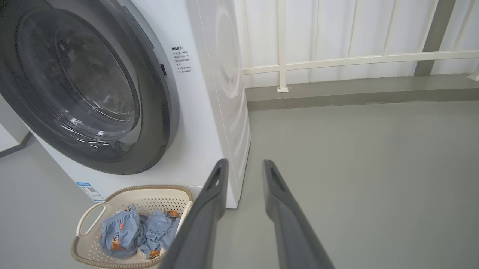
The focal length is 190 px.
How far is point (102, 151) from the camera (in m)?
0.473
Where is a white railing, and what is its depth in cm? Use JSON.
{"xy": [281, 67], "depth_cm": 109.7}
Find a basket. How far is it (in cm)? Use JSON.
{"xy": [153, 197], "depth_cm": 56.8}
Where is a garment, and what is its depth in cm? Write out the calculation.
Position in the image: (122, 235)
Opposite edges: (114, 215), (135, 252)
Apparent span = sqrt((135 - 114)**2 + (252 - 215)**2) = 43 px
True span ~ 11.3 cm
Depth = focal length * true span / apparent span = 190 * 11.3 / 43 = 49.9 cm
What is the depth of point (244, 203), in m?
0.606
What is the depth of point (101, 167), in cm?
49.8
